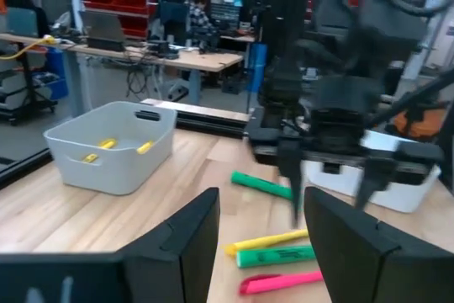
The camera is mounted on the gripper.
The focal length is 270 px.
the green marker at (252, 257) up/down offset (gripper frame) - 17 cm down
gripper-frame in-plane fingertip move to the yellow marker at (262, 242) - 2 cm to the right, 17 cm down
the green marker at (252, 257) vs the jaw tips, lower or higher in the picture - lower
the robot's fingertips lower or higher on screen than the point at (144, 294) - higher
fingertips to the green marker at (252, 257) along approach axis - 16 cm
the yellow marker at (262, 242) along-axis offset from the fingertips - 19 cm
